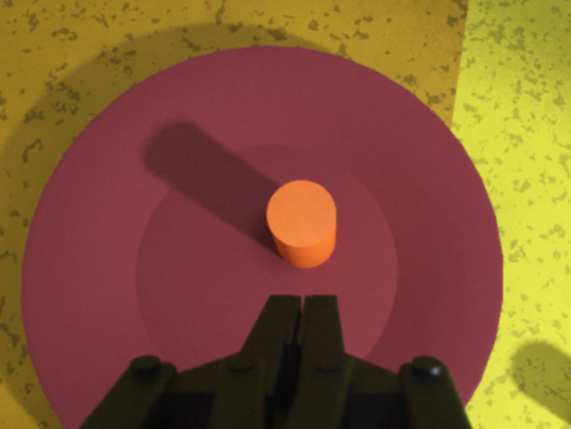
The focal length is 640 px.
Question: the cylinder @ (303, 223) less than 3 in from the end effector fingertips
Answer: no

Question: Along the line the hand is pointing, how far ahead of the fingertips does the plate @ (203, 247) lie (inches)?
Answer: 6.7 in

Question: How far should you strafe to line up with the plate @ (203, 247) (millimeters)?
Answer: left: 61 mm

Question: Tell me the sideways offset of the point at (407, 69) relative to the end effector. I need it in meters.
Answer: right: 0.040 m

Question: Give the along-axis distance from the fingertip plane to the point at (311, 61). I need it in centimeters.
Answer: 20.2 cm

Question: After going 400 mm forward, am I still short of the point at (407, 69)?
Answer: no

